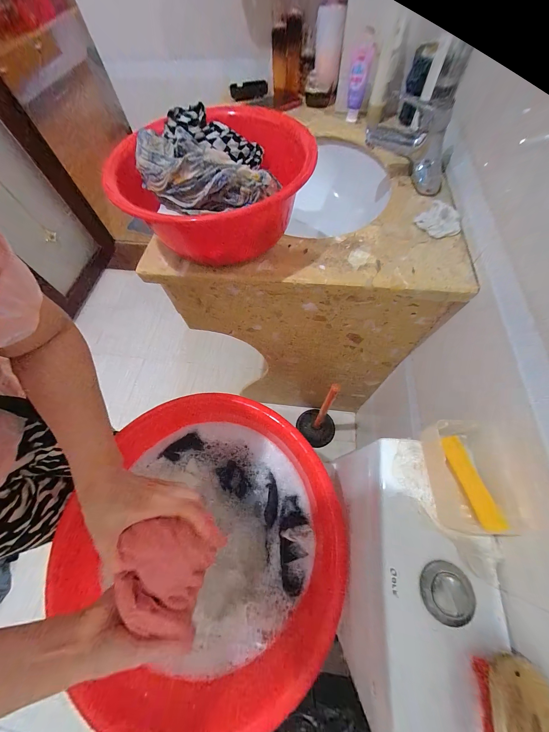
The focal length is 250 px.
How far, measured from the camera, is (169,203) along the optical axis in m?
0.40

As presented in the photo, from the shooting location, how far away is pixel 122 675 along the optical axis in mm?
419

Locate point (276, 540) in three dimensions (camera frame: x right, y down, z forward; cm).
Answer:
(0.4, 35.6, 51.5)

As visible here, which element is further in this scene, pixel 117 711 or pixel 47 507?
pixel 47 507

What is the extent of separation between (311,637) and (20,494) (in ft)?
1.92

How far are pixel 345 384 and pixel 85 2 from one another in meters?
1.34

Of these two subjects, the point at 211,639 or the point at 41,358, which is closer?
the point at 41,358

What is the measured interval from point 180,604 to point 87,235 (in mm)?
1894

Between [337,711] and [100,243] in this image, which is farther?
[100,243]

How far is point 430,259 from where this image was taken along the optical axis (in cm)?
42.3

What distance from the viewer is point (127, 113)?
0.88 metres

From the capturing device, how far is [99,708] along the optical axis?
1.245 feet

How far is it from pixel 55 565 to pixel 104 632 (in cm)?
34.9

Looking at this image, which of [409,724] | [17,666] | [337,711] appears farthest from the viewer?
[337,711]

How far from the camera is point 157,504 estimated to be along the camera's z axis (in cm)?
26.7

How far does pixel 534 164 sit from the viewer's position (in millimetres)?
447

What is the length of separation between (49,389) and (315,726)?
0.67m

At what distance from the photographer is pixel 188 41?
663 millimetres

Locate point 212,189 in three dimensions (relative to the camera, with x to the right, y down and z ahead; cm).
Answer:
(-9.0, -25.7, 36.6)

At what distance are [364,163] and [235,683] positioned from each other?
3.476 ft

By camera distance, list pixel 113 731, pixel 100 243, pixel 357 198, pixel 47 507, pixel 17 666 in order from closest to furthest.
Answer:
pixel 17 666 → pixel 113 731 → pixel 47 507 → pixel 357 198 → pixel 100 243

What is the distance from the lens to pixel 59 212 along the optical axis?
1366mm

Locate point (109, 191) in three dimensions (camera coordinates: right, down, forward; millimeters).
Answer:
(-240, -254, 367)
